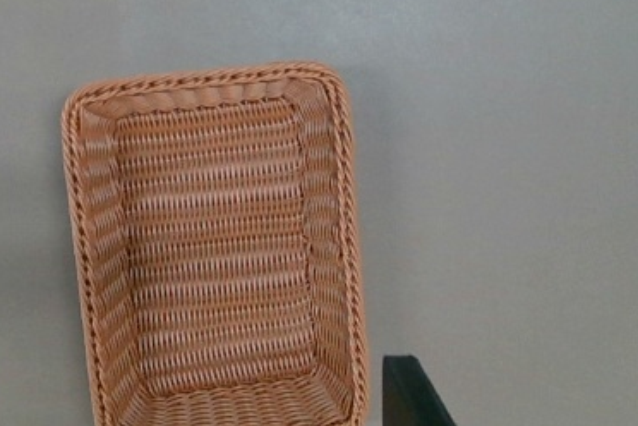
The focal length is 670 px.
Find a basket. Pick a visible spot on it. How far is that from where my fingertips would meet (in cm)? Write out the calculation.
Where the fingertips would meet: at (188, 370), depth: about 16.4 cm
Basket: at (211, 181), depth: about 62.5 cm
Forward = object depth - fingertip depth = 62.5 - 16.4 = 46.1 cm
Right of the fingertips: about -0.9 cm
Down from the fingertips: about -1.0 cm
Total distance = sqrt(forward^2 + right^2 + down^2) = sqrt(46.1^2 + (-0.9)^2 + (-1.0)^2) = 46.1 cm
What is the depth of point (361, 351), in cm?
58.5
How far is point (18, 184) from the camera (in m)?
0.628
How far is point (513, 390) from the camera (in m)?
0.650
